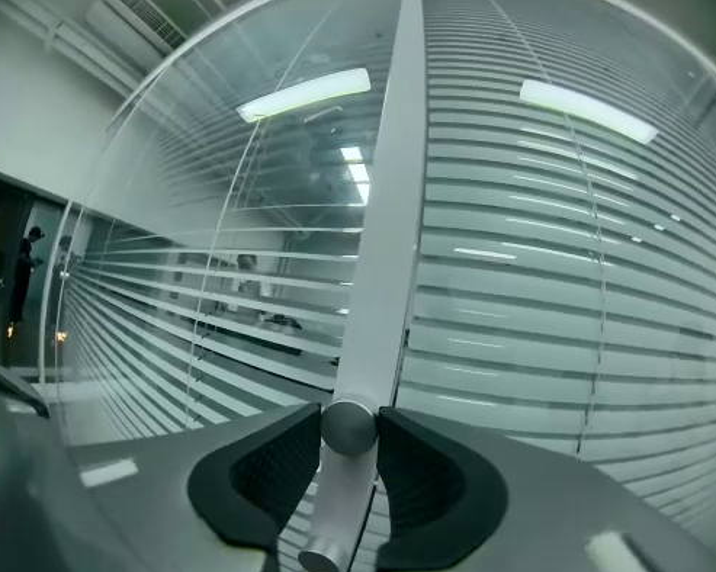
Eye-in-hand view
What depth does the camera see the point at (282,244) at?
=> Around 20.5 centimeters.
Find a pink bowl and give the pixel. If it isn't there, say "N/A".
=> N/A
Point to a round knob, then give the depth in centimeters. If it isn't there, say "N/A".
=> (349,429), 10.5 centimeters
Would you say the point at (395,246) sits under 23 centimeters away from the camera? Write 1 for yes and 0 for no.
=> 1
